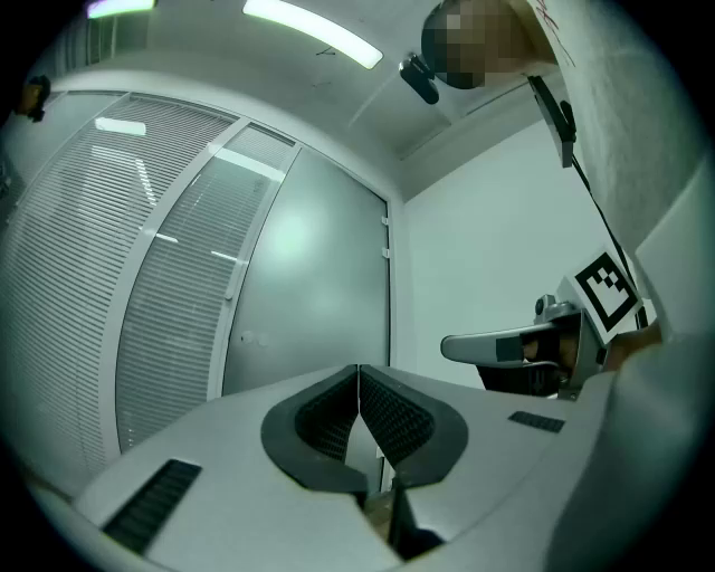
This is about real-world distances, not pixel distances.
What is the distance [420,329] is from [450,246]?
0.63 metres

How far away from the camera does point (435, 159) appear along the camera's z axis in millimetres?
1661

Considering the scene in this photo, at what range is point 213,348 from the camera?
0.48 meters

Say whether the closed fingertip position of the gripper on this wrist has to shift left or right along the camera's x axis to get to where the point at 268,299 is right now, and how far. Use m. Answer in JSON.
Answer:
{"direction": "left", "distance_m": 0.377}

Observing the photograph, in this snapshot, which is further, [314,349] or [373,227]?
[373,227]

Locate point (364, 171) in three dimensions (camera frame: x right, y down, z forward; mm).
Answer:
(68, -1010, 1336)

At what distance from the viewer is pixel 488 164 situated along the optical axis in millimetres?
933

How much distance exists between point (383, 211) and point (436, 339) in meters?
1.08

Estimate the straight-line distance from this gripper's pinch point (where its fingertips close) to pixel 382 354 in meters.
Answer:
0.93

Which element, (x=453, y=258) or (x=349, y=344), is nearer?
(x=349, y=344)

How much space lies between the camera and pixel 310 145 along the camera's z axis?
1.02 m

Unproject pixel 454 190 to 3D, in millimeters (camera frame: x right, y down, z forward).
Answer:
(795, -776, 1168)

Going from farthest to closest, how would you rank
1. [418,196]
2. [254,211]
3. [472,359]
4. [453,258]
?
1. [418,196]
2. [453,258]
3. [254,211]
4. [472,359]

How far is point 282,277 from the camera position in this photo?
2.349 feet

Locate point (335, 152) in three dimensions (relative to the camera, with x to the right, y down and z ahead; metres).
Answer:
(-0.176, -1.088, 1.172)

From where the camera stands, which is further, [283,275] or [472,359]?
[283,275]

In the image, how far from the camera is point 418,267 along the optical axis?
1.29 m

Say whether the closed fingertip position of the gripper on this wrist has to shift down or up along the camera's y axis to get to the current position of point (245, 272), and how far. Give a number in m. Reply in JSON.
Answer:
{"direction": "up", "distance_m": 0.105}

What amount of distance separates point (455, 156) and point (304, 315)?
2143 millimetres

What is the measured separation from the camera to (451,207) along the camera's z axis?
115.8cm

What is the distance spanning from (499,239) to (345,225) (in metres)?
0.97

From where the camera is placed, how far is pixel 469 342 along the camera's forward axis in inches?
4.86

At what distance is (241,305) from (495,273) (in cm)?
128.7

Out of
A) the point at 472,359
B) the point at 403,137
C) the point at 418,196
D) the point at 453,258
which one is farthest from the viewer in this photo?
the point at 403,137

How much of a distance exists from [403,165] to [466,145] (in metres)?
0.88

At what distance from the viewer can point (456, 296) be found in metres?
0.99

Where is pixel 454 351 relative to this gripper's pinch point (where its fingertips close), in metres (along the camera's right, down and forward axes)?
(0.078, 0.006, 0.023)
